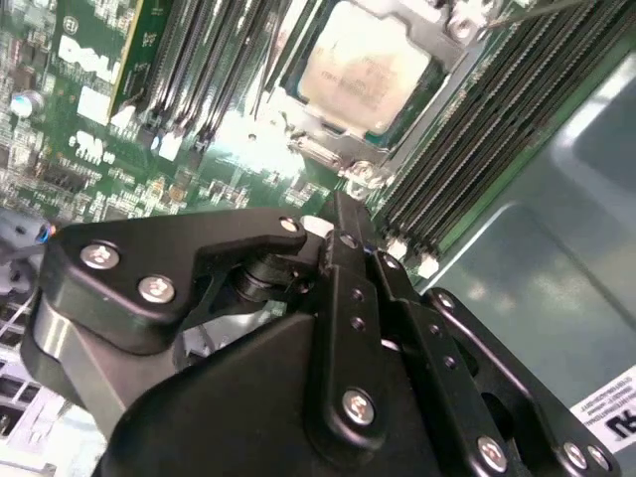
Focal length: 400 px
nearer to lens (the point at (236, 353) / the point at (282, 116)):
The point at (236, 353)
the point at (65, 25) camera range:
15.5 centimeters
depth at the cpu located at (365, 68):
15.7 centimeters
